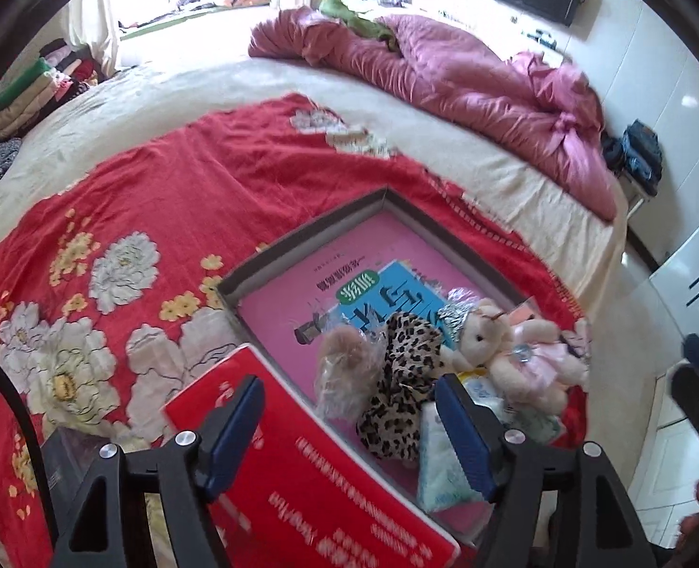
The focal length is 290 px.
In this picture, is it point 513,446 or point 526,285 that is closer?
point 513,446

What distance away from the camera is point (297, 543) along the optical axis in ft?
0.321

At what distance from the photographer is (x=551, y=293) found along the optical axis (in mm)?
305

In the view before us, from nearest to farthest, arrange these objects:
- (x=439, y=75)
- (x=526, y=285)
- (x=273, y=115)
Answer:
(x=526, y=285)
(x=273, y=115)
(x=439, y=75)

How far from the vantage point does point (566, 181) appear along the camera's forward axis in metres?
0.487

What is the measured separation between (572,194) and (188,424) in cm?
74.3

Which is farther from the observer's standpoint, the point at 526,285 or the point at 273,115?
the point at 273,115

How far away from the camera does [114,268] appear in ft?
0.865

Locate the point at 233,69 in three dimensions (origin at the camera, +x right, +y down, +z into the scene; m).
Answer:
(-0.365, -0.683, 0.680)

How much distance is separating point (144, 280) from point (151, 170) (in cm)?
22.3

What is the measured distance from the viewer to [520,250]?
33.6 cm

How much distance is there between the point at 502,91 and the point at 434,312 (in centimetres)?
68.3

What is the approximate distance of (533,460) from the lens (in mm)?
57

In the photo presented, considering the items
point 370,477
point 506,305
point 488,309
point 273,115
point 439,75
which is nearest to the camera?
point 370,477

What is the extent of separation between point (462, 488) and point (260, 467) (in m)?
0.124

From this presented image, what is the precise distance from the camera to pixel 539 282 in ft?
1.020

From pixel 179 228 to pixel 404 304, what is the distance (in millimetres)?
274

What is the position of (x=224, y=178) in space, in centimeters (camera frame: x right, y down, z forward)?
(-17.1, -14.7, 35.5)

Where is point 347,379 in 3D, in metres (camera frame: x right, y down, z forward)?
(-0.001, 0.056, 0.165)

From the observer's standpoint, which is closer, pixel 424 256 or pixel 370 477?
pixel 370 477

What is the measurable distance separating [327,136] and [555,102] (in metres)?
0.627

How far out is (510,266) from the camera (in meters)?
0.321

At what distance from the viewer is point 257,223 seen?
314 millimetres
